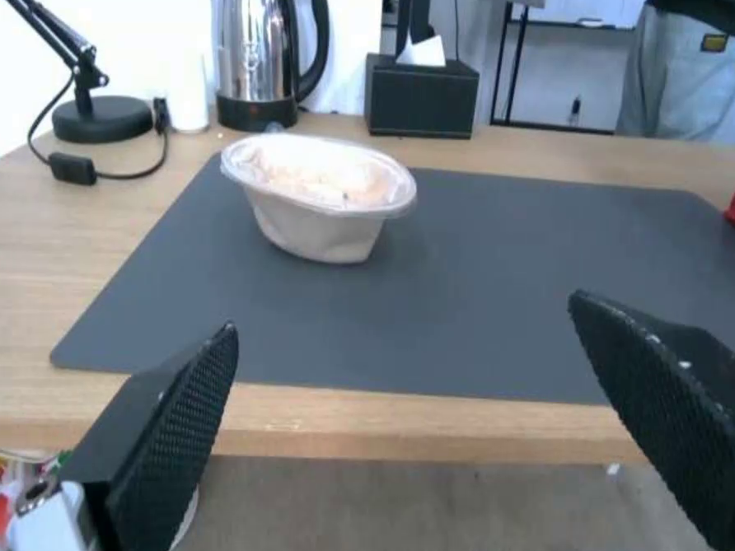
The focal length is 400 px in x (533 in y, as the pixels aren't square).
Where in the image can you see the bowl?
(320,191)

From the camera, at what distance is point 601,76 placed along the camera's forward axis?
2789 mm

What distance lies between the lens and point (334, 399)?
0.284 meters

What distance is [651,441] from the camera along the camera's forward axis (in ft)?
0.290

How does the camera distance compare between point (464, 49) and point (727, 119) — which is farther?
point (464, 49)

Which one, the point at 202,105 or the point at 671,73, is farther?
the point at 671,73

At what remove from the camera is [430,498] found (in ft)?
3.602

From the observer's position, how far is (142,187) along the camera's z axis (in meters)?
0.527

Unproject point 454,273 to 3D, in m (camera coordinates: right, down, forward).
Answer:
(0.091, -0.001, 0.420)

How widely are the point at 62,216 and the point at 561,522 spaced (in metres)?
1.238

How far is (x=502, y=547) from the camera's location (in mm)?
1023

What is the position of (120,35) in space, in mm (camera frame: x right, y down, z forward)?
(-490, -359, 802)

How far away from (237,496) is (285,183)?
79.6 cm

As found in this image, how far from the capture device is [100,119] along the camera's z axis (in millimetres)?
637

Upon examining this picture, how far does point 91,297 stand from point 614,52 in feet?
10.647

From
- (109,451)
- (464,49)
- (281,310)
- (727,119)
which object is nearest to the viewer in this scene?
(109,451)

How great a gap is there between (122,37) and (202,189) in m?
0.469

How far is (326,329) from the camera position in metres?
0.340
